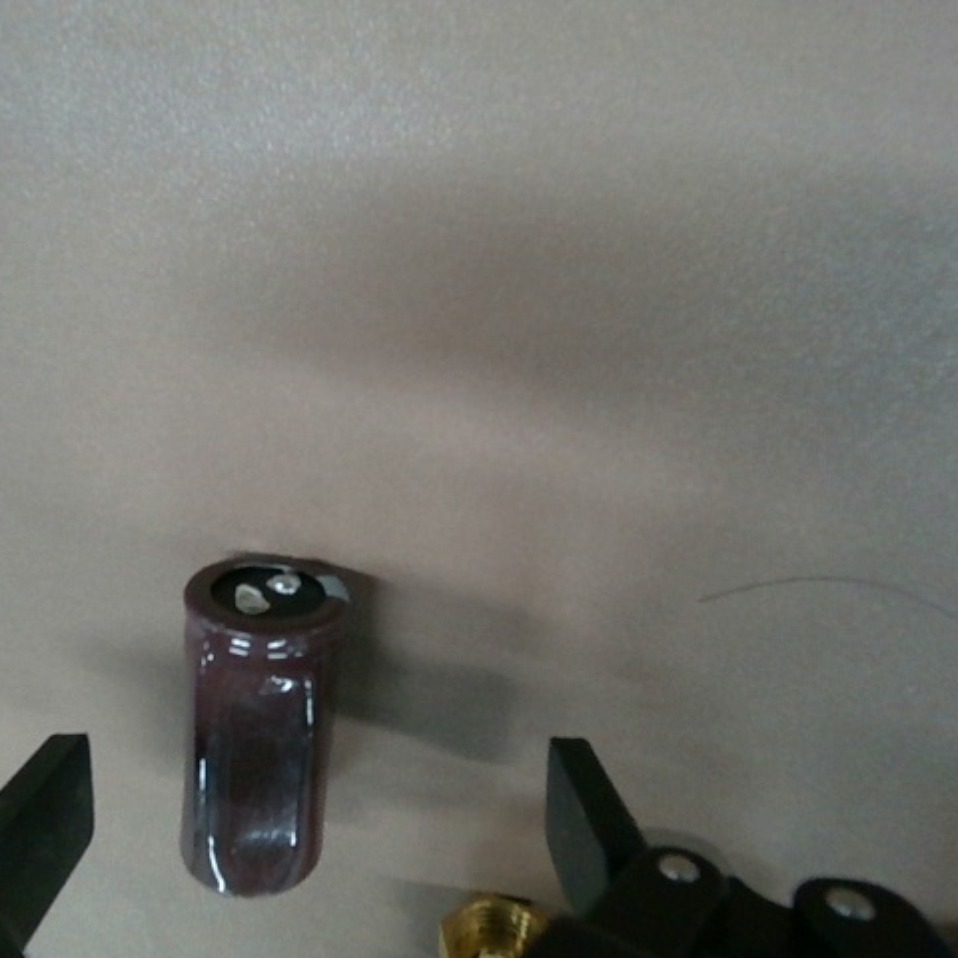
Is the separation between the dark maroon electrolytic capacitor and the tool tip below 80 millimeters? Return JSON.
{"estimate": true}
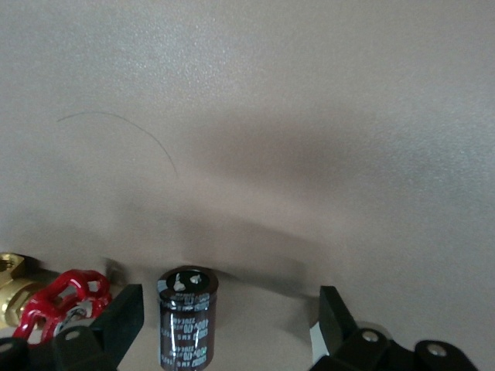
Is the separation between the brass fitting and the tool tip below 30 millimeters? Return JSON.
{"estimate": false}
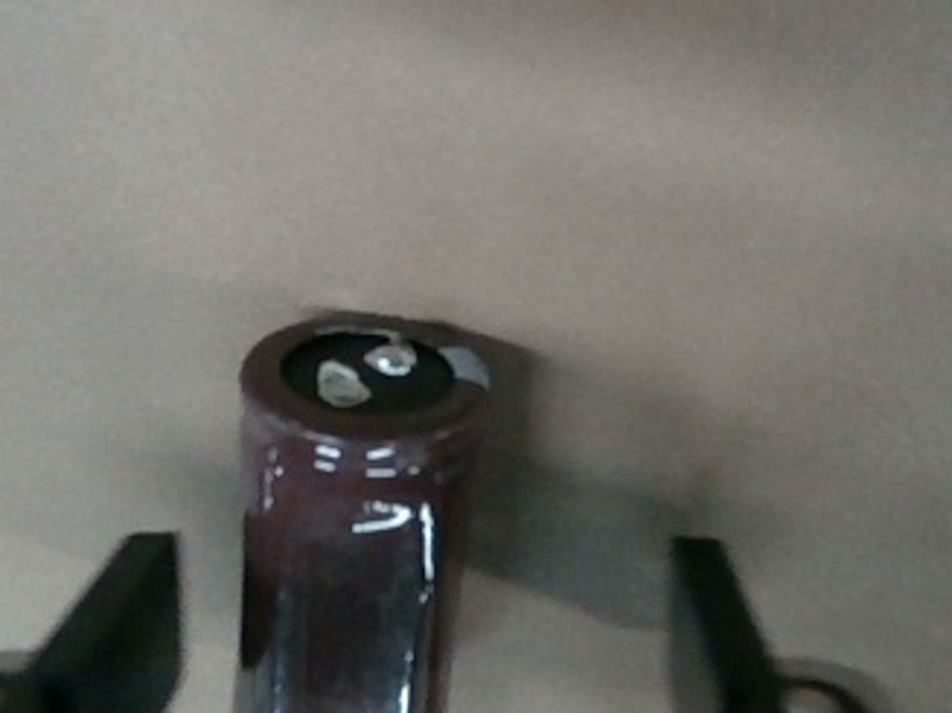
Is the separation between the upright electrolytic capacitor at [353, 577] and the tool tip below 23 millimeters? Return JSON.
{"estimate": false}
